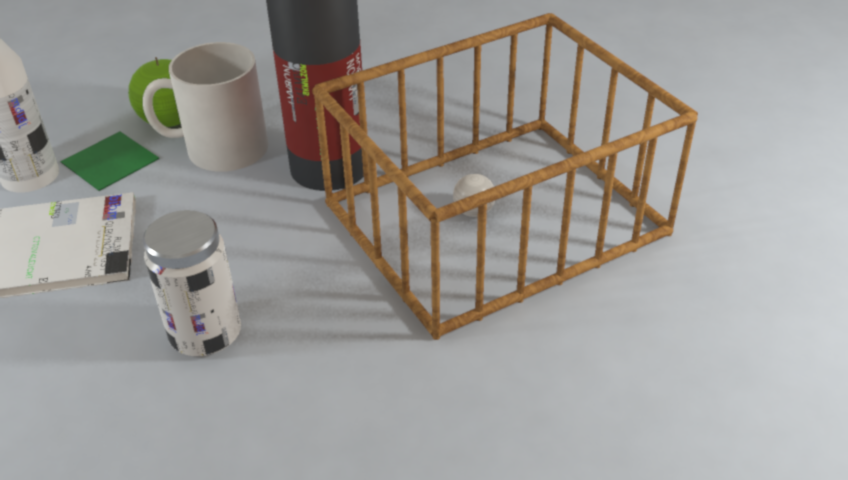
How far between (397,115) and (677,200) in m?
0.362

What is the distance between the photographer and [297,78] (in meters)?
0.902

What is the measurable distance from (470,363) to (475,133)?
0.312 m

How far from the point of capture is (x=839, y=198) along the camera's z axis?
0.967 m

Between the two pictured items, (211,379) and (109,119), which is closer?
(211,379)

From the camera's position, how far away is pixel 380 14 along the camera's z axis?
1289 mm

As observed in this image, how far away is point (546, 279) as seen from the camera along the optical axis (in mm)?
864

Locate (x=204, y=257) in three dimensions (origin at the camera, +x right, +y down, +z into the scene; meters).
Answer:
(-0.179, 0.014, 0.747)

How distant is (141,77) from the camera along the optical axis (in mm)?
1041

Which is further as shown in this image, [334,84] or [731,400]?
[334,84]

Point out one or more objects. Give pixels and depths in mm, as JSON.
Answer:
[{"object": "jar", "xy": [192, 282], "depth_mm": 751}, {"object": "tile", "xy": [109, 160], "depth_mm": 1035}]

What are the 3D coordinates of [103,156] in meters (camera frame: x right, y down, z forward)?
(-0.363, -0.095, 1.041)

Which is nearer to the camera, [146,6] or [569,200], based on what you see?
[569,200]

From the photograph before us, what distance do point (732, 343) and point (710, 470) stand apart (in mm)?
142

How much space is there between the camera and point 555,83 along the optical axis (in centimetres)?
114.6

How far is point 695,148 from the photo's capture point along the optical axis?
1.038 metres

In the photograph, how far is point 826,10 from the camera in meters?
1.276

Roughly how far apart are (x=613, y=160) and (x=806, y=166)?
32.5cm
